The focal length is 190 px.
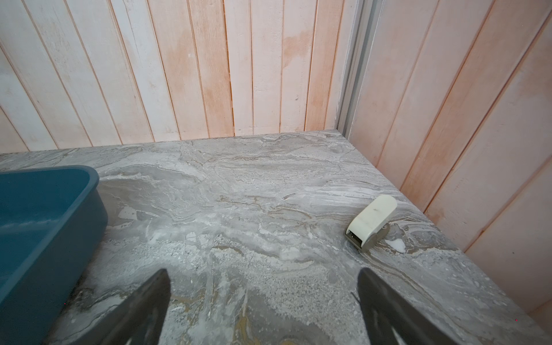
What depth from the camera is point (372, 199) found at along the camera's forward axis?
293 mm

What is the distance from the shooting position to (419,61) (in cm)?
30.5

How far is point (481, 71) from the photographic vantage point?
0.23m

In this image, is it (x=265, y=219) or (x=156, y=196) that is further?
(x=156, y=196)

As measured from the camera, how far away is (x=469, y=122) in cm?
24.5

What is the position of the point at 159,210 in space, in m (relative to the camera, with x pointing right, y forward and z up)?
(-0.153, 0.280, -0.055)

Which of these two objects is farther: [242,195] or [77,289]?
[242,195]

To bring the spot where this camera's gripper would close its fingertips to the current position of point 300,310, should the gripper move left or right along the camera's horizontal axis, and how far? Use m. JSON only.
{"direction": "right", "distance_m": 0.032}

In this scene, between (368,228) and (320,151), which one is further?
(320,151)

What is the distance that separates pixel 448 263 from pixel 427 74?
25.0cm

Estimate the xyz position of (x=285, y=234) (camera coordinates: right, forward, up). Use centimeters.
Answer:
(2.5, 24.4, -7.6)

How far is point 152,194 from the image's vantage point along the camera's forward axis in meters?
0.31

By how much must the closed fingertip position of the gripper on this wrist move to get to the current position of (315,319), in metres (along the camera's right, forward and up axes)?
(0.044, 0.079, -0.075)

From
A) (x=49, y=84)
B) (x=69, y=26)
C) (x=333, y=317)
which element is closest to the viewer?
(x=333, y=317)

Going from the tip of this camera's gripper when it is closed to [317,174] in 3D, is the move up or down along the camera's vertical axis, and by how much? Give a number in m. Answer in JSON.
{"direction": "up", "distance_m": 0.044}

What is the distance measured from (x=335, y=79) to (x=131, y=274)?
500 millimetres

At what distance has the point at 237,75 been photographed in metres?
0.42

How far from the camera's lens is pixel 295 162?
0.37m

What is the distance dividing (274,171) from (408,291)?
230 mm

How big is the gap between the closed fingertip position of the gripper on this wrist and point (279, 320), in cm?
11.0

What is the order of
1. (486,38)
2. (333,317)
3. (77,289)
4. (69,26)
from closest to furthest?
(333,317), (77,289), (486,38), (69,26)

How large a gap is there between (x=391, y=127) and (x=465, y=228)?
0.19 meters

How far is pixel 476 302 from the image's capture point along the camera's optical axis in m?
0.18

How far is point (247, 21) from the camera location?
38.2 cm

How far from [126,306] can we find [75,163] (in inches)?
18.37

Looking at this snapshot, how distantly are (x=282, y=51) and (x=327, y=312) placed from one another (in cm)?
43.1

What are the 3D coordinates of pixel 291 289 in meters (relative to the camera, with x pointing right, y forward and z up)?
(0.026, 0.194, -0.111)
